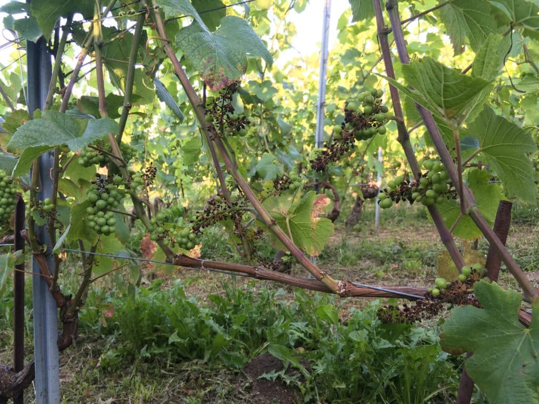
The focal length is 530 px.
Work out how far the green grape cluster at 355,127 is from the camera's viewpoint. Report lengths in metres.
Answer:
0.655m or so.
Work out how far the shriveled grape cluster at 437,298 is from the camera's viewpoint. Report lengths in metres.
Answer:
0.642m or so.
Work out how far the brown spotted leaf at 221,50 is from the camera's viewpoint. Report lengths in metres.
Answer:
0.707m or so.
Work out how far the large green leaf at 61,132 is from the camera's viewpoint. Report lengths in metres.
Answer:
0.713m or so.
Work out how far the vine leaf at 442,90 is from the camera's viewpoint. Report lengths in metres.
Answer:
0.532m or so.
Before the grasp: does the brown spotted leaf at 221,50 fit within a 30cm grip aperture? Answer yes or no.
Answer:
Yes.
